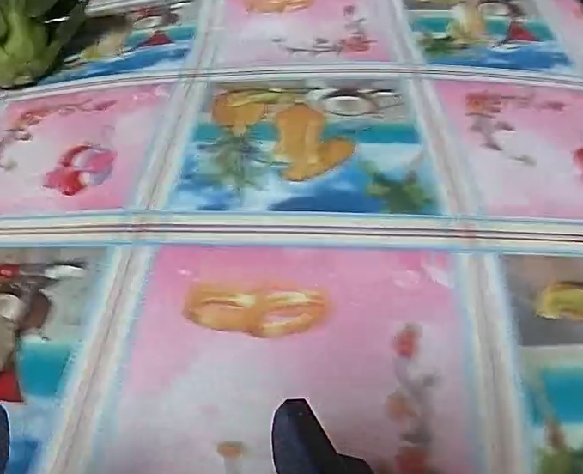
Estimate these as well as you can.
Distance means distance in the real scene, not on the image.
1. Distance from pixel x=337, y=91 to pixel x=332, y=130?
About 4.2 cm apart.
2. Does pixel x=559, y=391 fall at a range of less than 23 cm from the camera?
yep
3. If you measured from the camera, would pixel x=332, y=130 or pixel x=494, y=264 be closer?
Pixel x=494, y=264, it seems.
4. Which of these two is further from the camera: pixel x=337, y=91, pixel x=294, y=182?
The more distant is pixel x=337, y=91.
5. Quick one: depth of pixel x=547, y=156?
25.7 cm.
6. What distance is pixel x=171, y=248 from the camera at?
It's about 21.5 cm away.
